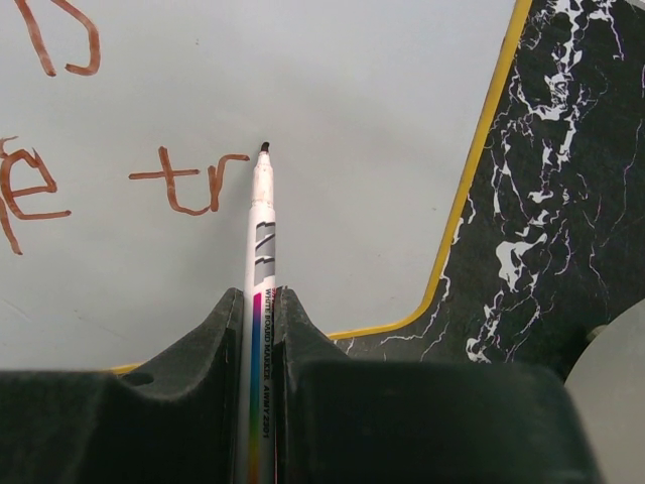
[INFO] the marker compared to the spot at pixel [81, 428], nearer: spot at pixel [81, 428]
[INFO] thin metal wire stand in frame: No
